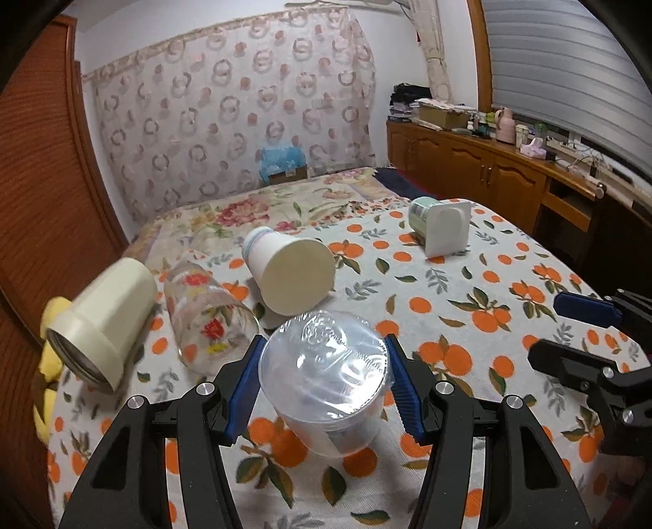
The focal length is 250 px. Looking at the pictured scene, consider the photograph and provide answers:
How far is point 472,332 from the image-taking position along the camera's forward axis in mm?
185

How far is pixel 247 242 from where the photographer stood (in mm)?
243

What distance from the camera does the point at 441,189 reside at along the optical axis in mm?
1569

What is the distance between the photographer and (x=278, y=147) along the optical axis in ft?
5.929

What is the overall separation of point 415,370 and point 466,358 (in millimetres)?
114

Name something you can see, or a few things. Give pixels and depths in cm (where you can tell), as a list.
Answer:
- paper cup (289,277): 20.2 cm
- wooden cabinet (489,183): 114.1 cm
- clear plastic cup (326,383)
- cream canister (102,321)
- flowered glass (208,313)
- white square-based container (443,227): 25.3 cm

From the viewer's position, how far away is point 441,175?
4.996 feet

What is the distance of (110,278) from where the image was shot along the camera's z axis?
0.611 feet

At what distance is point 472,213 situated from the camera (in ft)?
1.135

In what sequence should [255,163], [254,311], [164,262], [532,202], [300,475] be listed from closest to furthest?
[300,475]
[254,311]
[164,262]
[532,202]
[255,163]

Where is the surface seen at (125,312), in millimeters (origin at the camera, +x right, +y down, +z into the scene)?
(-191, 34, 181)

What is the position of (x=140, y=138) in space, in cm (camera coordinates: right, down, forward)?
(-144.9, -108.4, 133.1)

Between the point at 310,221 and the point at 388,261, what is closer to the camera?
the point at 388,261

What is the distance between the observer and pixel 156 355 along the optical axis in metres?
0.196

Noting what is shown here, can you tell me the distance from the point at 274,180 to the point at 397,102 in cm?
126.2

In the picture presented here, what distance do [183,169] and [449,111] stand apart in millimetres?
2009

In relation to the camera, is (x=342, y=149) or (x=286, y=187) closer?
(x=286, y=187)

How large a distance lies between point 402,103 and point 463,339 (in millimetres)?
2177
